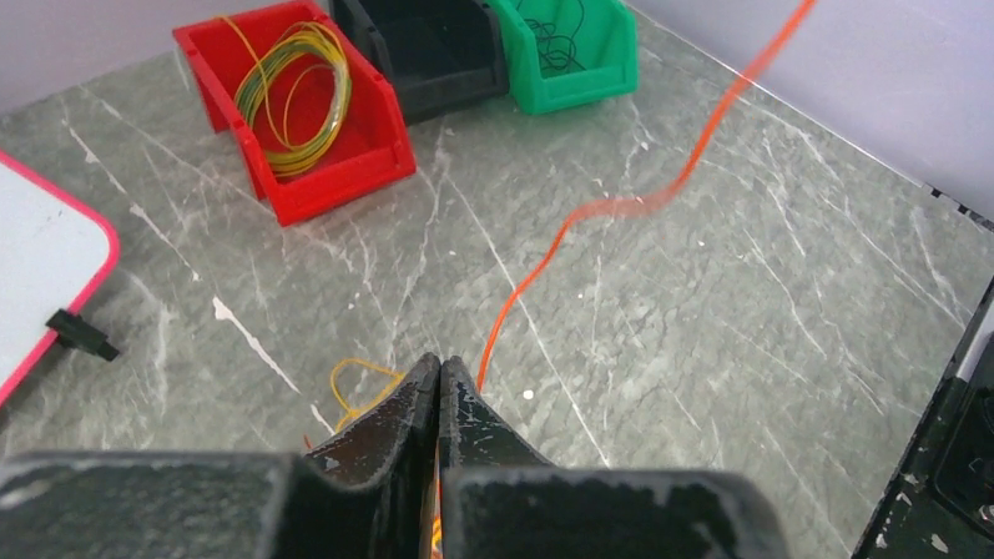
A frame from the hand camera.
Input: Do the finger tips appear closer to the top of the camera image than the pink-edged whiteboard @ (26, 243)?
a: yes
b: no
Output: b
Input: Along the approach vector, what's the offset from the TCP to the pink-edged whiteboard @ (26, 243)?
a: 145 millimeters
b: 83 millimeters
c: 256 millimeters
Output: a
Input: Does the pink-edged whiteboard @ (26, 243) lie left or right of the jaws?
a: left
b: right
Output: a
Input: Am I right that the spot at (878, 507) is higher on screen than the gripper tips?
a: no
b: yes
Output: a
